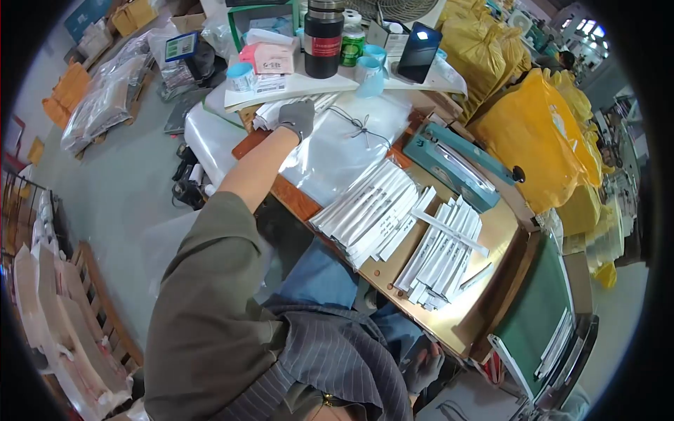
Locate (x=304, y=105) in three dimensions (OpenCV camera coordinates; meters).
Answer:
(-0.051, -0.244, 0.442)

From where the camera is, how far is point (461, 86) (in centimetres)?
47.3

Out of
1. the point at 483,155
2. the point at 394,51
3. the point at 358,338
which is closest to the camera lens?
the point at 358,338

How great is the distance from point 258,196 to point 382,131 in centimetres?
36.5

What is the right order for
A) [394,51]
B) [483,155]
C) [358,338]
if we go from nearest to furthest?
1. [358,338]
2. [483,155]
3. [394,51]

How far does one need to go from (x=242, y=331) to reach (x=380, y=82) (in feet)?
1.812

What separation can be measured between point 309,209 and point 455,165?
0.386 metres

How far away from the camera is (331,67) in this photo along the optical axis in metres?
0.425

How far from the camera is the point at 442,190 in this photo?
0.528m

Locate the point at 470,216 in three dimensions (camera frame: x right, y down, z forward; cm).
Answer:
(36.8, 1.0, 46.1)

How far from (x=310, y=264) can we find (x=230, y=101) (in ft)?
1.439

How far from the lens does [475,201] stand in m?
0.491

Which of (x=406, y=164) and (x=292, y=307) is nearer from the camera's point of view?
(x=292, y=307)

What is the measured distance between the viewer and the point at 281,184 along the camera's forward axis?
0.506 meters

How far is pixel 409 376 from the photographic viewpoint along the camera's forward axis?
0.361 meters

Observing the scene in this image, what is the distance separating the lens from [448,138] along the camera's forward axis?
43.6 cm

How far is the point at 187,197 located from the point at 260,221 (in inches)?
16.21

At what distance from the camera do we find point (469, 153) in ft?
1.373

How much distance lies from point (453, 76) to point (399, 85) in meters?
0.213

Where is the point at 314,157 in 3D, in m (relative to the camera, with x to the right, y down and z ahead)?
(-0.029, -0.136, 0.513)

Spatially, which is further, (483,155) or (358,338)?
(483,155)

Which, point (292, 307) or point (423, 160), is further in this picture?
point (423, 160)

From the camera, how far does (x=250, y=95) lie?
419 mm
